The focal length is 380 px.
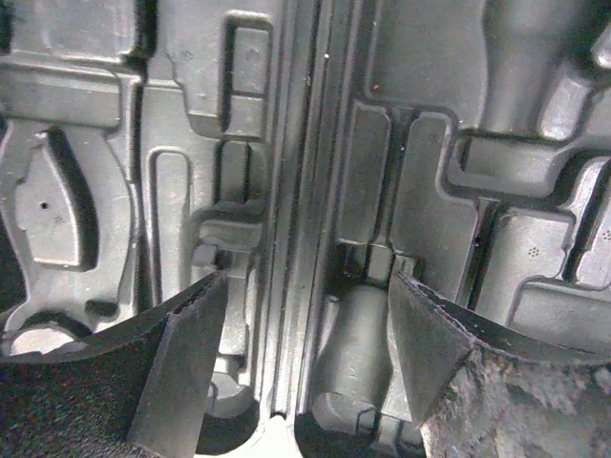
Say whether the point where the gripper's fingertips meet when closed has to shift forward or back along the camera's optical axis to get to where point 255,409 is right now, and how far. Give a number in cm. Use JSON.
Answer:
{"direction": "forward", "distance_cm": 2.7}

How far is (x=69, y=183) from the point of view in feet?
0.497

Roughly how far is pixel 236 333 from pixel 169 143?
83 millimetres

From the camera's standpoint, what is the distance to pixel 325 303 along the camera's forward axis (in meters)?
0.153

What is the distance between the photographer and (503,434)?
6.4 centimetres

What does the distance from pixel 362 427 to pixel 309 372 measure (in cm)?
4.8

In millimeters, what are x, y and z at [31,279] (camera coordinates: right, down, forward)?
(-128, 21, 170)

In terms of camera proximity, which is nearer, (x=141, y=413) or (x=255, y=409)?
(x=141, y=413)

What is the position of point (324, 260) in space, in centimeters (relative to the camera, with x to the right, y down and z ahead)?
(0.6, 1.0, 14.6)

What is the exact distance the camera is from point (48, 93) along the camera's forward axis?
146 millimetres

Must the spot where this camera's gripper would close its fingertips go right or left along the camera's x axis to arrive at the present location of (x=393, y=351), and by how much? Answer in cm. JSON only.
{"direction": "right", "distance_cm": 3.6}

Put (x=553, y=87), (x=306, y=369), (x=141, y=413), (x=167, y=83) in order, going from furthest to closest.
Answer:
1. (x=306, y=369)
2. (x=167, y=83)
3. (x=553, y=87)
4. (x=141, y=413)

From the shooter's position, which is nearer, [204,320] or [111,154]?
[204,320]

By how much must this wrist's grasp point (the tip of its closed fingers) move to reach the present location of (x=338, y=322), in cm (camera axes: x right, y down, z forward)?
(1.3, 1.8, 0.6)

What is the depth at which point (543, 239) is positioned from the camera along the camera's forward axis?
0.125m

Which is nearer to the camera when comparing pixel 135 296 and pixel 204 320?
pixel 204 320

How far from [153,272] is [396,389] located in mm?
119

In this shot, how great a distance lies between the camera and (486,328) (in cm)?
8.6

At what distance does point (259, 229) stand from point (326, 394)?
8.9 cm

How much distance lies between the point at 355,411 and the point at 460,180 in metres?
0.121

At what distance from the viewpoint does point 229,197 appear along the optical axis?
150 mm

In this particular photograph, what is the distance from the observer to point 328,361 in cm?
16.0

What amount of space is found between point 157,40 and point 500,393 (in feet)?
0.481

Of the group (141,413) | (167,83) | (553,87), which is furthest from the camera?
(167,83)

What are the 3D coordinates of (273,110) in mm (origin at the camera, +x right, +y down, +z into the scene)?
(-13, -44, 132)

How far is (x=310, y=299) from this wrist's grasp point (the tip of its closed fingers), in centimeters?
0.8

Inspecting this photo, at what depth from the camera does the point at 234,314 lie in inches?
6.14
